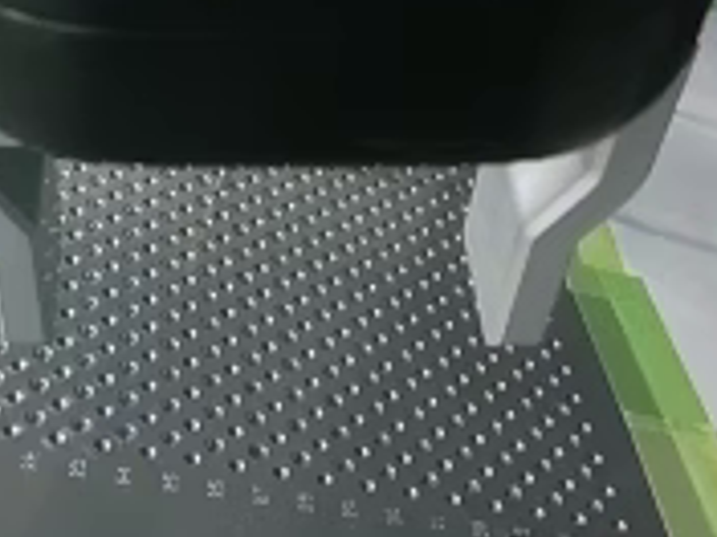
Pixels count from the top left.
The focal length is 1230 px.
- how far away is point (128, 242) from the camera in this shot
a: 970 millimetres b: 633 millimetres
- b: 633 millimetres
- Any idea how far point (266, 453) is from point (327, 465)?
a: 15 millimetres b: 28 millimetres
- b: 28 millimetres
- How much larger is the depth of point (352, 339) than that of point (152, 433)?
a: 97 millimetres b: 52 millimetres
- a: 97 millimetres
